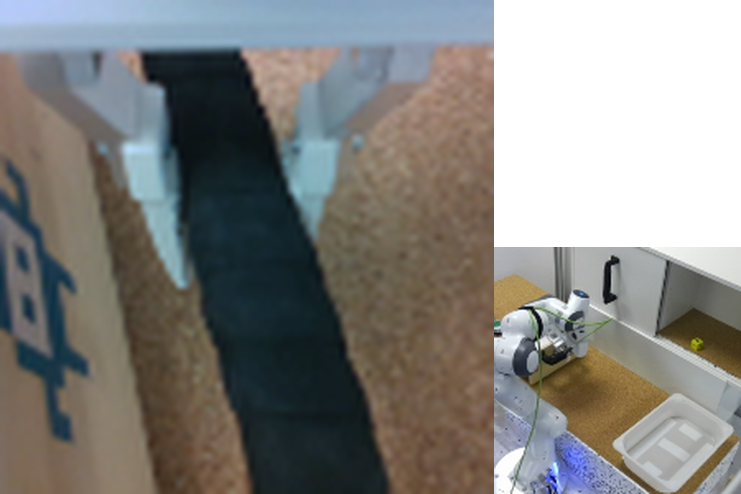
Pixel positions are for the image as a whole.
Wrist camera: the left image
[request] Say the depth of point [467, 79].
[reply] 32.4 centimeters
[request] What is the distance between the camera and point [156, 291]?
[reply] 30.2 centimeters
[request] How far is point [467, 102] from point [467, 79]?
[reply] 1.4 centimeters
